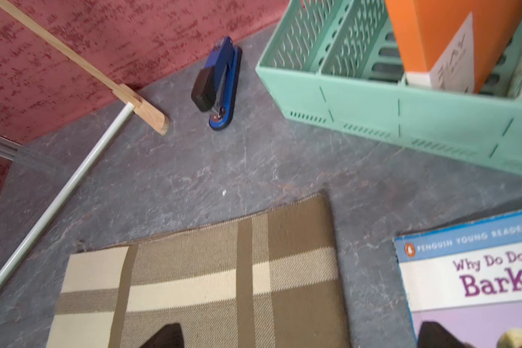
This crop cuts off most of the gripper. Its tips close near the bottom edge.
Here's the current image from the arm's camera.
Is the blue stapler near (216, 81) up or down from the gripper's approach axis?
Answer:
up
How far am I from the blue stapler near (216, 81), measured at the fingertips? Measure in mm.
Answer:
384
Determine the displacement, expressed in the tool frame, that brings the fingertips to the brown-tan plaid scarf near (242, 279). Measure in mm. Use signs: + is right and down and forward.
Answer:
[-66, 128, 163]
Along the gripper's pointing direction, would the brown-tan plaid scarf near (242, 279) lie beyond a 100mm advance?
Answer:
Yes
